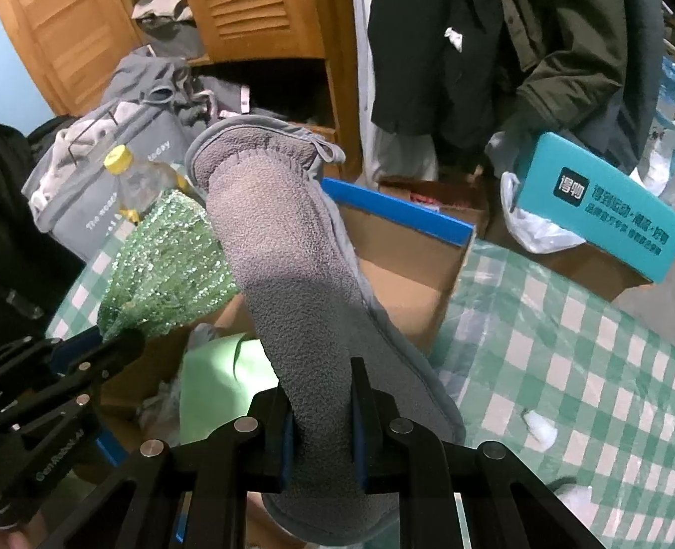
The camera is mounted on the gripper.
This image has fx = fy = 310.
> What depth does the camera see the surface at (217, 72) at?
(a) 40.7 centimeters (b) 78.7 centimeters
b
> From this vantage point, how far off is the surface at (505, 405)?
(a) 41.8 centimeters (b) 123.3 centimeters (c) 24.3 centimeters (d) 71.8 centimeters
c
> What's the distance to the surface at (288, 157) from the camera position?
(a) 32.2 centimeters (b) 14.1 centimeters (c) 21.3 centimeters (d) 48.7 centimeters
b
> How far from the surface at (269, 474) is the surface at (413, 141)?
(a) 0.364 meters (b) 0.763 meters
b
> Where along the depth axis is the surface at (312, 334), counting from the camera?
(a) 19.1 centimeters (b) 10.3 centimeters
b
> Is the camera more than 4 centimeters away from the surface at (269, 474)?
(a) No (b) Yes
b
